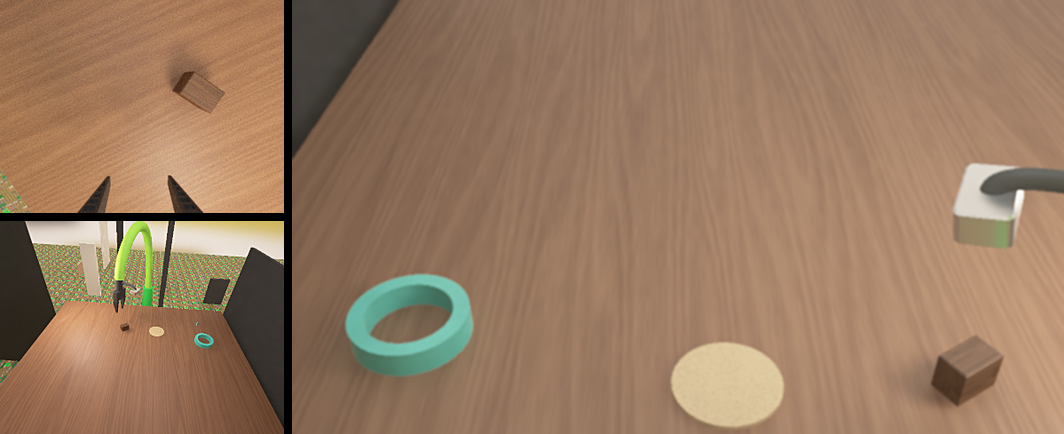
How far from the camera would you say point (114,63) is?
A: 34.9 centimeters
B: 58.6 centimeters
C: 98.4 centimeters
D: 20.8 centimeters
D
How far from the camera would you say the block at pixel (198,91) is?
A: 11.4 centimeters
B: 18.6 centimeters
C: 6.9 centimeters
B
How far from the camera would you say point (141,3) is?
A: 19.8 centimeters
B: 6.0 centimeters
C: 10.9 centimeters
A
